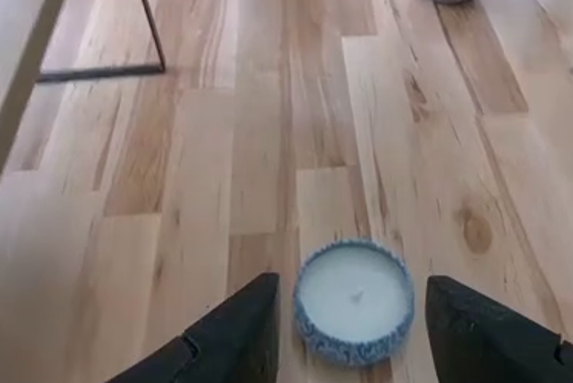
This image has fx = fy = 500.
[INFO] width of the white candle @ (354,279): 5.5 cm
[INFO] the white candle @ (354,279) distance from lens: 26.3 cm
